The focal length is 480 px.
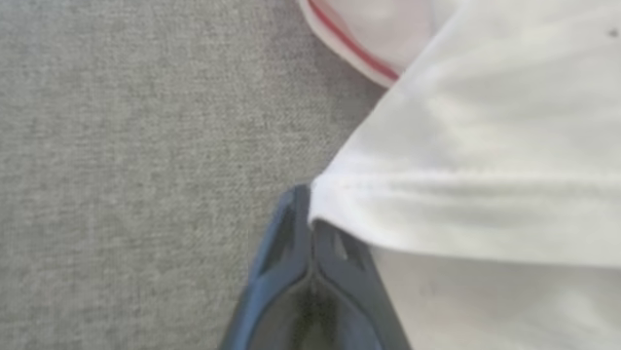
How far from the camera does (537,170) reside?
8.3cm

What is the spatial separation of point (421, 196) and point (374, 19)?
4.0 cm

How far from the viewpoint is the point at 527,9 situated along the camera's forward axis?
0.09m

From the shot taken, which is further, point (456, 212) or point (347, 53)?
point (347, 53)

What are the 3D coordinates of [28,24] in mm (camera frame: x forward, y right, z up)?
(113, -68, 36)

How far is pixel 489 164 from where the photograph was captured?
83mm

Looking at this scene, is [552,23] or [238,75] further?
[238,75]

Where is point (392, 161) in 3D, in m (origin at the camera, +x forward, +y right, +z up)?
(0.090, 0.016, 0.003)

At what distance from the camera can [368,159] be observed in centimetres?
9.3

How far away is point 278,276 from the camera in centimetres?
7.8

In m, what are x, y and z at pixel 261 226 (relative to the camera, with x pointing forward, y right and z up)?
(0.100, -0.010, -0.011)

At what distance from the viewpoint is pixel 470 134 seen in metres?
0.08

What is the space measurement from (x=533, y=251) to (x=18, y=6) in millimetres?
128

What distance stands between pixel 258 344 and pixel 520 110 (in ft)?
0.19

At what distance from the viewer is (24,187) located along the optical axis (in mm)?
95

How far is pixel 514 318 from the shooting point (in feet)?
0.28

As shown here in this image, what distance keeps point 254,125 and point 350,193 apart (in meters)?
0.03

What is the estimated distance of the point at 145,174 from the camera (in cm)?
10.1

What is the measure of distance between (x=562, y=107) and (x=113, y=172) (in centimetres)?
8.8
